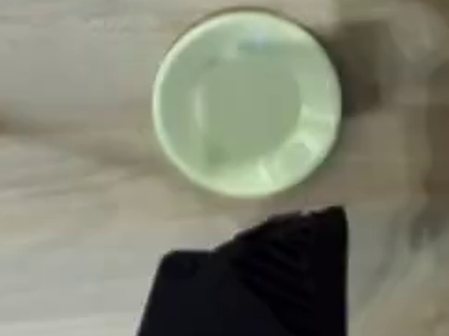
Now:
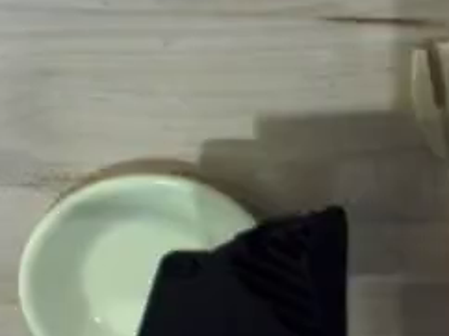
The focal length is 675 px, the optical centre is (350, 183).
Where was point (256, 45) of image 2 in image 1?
out of view
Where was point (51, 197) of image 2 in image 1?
[171, 37]
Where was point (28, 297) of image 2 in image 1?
[160, 123]
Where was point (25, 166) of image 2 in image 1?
[152, 15]
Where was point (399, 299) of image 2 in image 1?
[426, 117]
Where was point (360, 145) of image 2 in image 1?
out of view
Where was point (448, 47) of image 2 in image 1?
out of view
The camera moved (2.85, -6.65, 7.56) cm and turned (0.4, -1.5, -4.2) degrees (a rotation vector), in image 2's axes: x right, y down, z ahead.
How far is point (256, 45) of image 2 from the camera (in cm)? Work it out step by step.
In image 1: out of view, so can't triangulate
Depth by eye ≈ 19.6 cm
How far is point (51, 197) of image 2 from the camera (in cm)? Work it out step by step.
In image 1: (171, 37)
Lens distortion: small
Without the rotation = (171, 37) rotated by (-0.4, 1.5, 4.2) degrees = (201, 31)
Parallax in y = 31 - 197 = -166 px
Pixels from centre = 31 - 183 = -152 px
Depth = (focal length × move down - pixels from centre × move ahead) / parallax = (675 × (-6.65) - (-152) × 7.56) / (-166) = (-4488.75 - (-1149.12)) / (-166) = -3339.63 / (-166) = 20.1 cm
